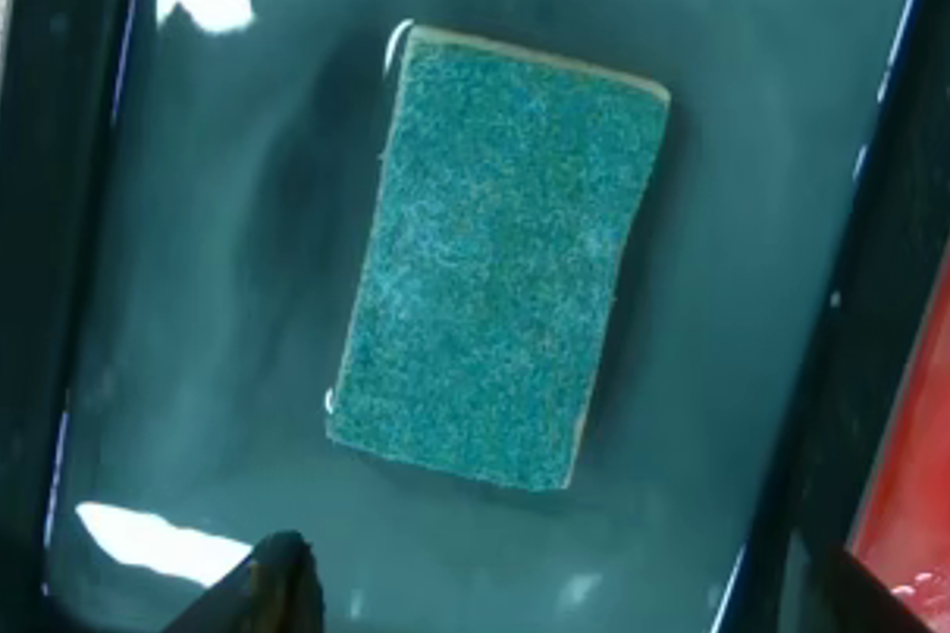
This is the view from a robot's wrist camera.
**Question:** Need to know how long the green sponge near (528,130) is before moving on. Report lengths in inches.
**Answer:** 3.6

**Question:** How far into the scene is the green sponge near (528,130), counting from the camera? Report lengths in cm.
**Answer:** 20.4

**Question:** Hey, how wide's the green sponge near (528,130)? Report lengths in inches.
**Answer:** 2.0

